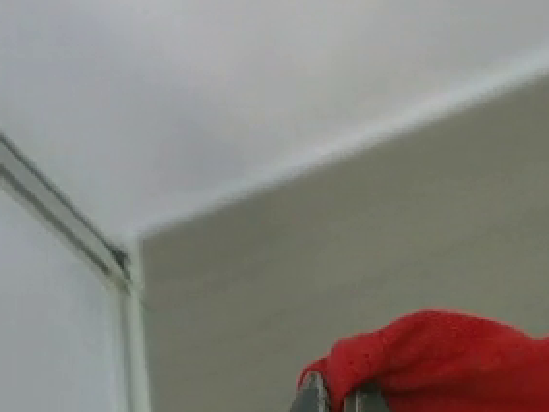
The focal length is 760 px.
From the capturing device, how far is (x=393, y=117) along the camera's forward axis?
2.593ft

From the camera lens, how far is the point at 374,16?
0.70 metres

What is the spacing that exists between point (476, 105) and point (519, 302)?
23.8cm

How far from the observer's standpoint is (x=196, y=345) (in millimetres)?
723

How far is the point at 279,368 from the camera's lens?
0.67 metres

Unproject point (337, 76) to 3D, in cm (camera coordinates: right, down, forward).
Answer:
(6.2, -12.2, 74.5)

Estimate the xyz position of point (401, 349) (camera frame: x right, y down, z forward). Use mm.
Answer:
(24, 28, 143)

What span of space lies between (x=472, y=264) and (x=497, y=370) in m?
0.53

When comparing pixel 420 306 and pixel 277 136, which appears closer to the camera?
pixel 420 306

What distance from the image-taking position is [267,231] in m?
0.77

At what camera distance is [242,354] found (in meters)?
0.70

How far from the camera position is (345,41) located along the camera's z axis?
71.9 centimetres

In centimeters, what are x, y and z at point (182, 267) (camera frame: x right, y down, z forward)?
(-9.2, 6.5, 78.9)

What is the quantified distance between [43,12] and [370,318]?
370 mm

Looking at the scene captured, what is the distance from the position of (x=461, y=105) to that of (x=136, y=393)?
431 mm

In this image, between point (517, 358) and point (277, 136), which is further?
point (277, 136)

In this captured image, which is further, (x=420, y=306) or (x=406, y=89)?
(x=406, y=89)

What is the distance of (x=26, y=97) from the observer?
28.01 inches

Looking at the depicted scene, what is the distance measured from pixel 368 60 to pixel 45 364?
40.4cm

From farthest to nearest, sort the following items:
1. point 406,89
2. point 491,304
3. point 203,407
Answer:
point 406,89 → point 203,407 → point 491,304

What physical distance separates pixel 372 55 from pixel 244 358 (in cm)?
30.9

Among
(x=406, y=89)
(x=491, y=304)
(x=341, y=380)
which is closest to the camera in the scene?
(x=341, y=380)

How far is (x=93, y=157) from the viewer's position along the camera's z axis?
0.77 metres
